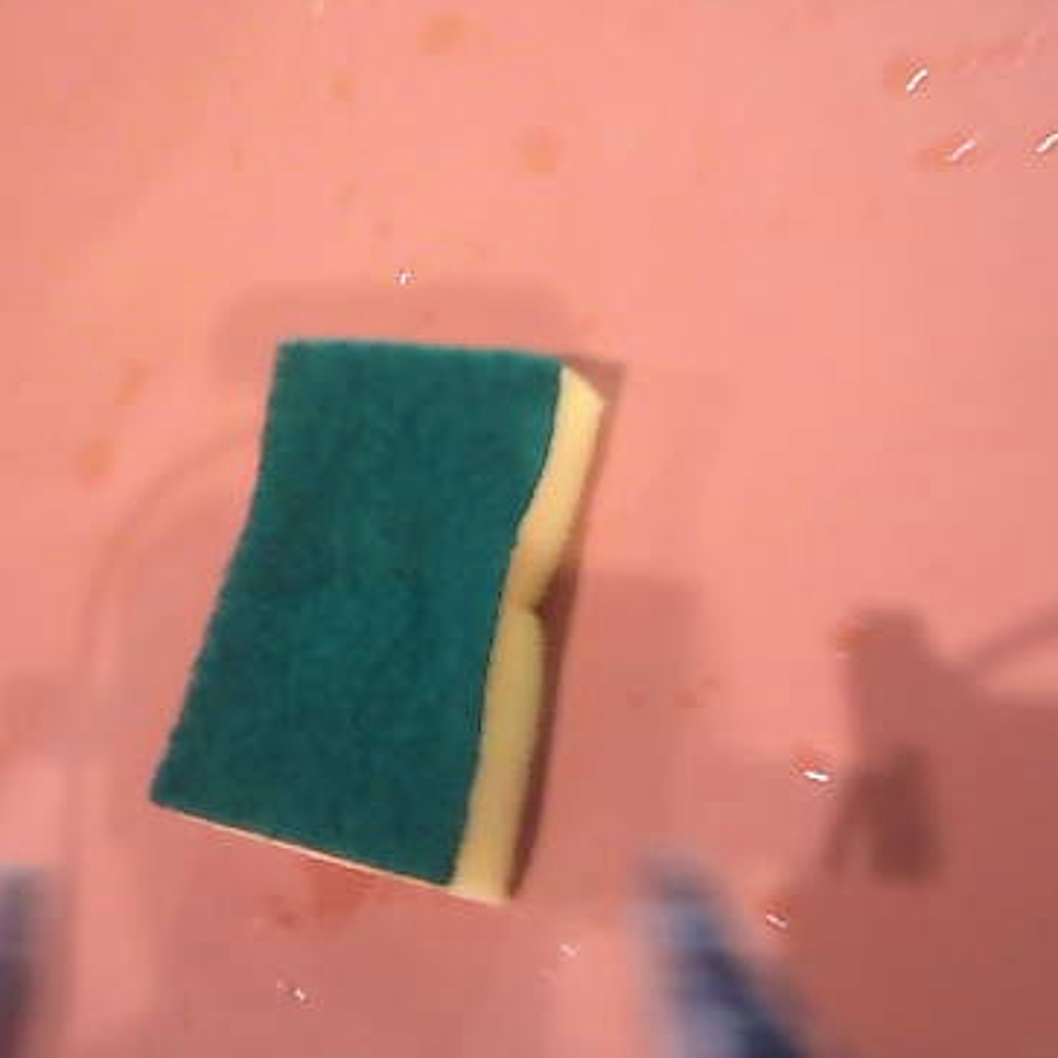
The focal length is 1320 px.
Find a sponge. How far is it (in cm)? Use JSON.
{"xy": [362, 700], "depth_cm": 25.7}
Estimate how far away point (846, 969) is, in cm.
23.0
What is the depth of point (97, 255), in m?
0.379
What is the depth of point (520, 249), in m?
0.319
